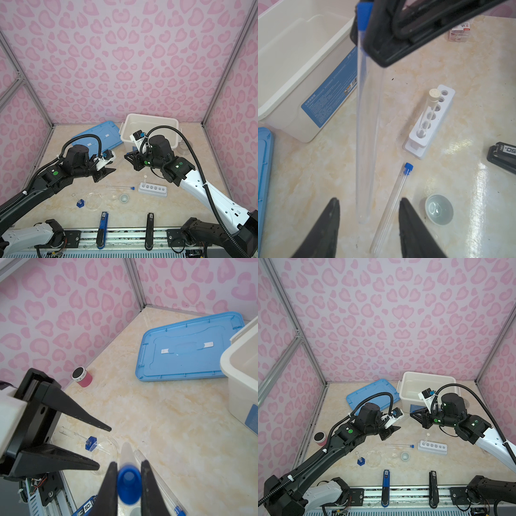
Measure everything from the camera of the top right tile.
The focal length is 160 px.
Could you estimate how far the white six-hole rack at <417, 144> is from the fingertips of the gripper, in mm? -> around 228 millimeters
